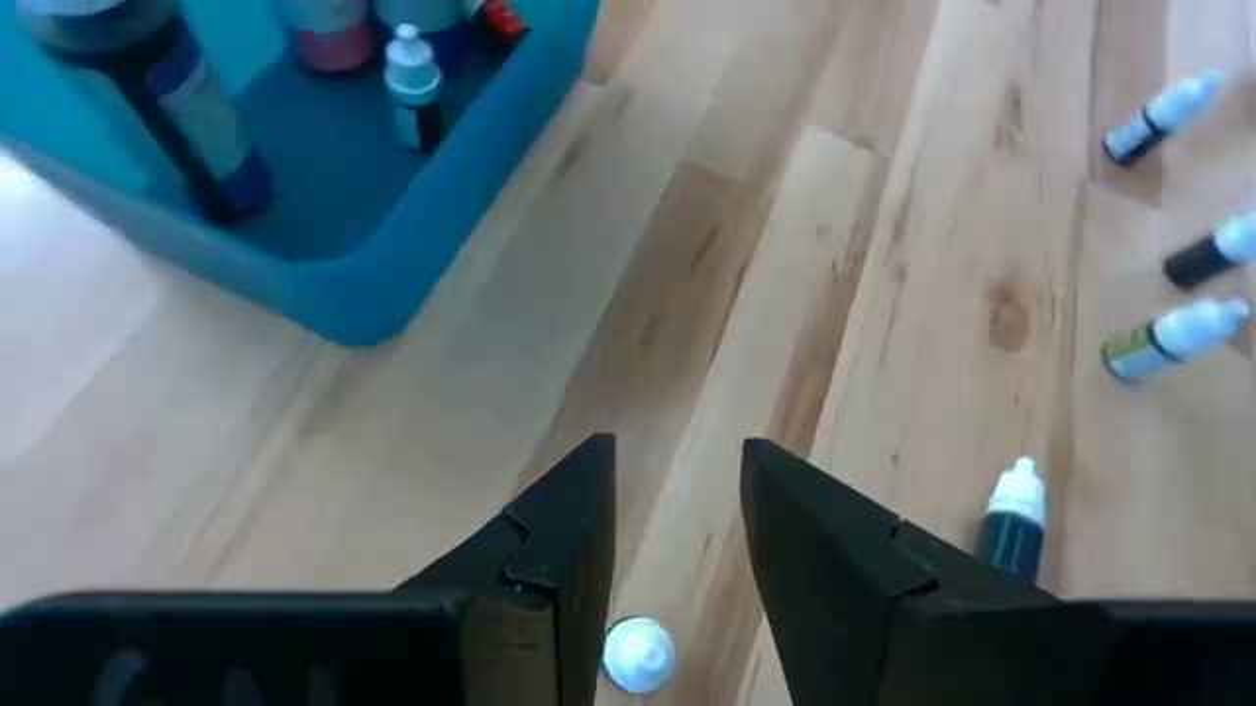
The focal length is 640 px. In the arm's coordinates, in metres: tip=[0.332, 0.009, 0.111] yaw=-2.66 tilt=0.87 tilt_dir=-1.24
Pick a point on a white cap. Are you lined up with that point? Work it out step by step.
White cap: at (632, 654)
Going straight down, the gripper lands at: (606, 579)
Offset right in the image ≈ 0.008 m
Offset up in the image ≈ -0.021 m
Image right, in the arm's axes = (cos(yaw), sin(yaw)) = (cos(-2.66), sin(-2.66)) = (-0.886, -0.463)
Image up, in the arm's axes = (-sin(yaw), cos(yaw)) = (0.463, -0.886)
Move = offset right × image right + offset up × image up = 0.008 × (-0.886, -0.463) + (-0.021) × (0.463, -0.886) = (-0.017, 0.015) m
Goal = tip + move = (0.332, 0.009) + (-0.017, 0.015) = (0.315, 0.024) m
Distance to move = √((-0.017)² + 0.015²) = 0.023 m
Lined up (within 0.02 m)? 0.023 ≥ 0.02, so no
